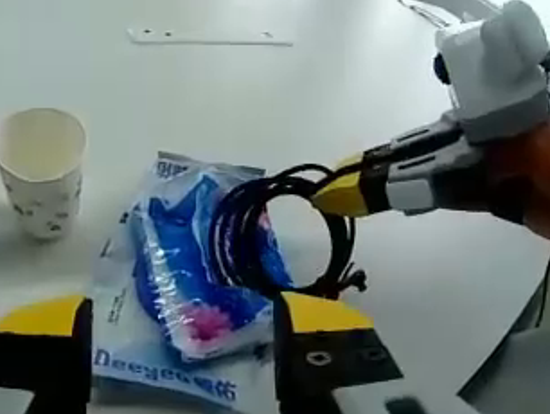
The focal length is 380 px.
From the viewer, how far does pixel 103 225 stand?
274mm

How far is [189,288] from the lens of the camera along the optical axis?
0.803 ft

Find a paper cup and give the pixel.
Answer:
(38, 168)

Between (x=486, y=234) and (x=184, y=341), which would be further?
(x=486, y=234)

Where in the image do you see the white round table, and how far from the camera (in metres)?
(139, 74), 0.429 metres

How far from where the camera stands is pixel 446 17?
5.380 ft

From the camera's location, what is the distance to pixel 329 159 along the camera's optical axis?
433 mm

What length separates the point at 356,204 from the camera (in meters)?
0.26

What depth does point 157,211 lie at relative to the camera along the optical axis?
0.896 ft

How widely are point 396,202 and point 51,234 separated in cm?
23.9

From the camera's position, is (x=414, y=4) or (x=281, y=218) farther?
(x=414, y=4)

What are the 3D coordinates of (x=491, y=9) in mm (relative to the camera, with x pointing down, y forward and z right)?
(-1177, 2010, 1554)

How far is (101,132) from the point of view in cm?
34.0

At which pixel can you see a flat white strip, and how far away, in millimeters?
(209, 38), 557 millimeters

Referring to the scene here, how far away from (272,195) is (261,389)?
0.14 metres

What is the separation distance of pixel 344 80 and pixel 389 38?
1.346 ft

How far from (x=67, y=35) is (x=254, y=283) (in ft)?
1.47

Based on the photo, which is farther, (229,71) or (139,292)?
(229,71)

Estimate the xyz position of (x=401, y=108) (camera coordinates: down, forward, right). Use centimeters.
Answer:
(-15.4, 60.5, 22.0)

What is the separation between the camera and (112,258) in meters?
0.24

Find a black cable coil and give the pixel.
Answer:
(266, 229)
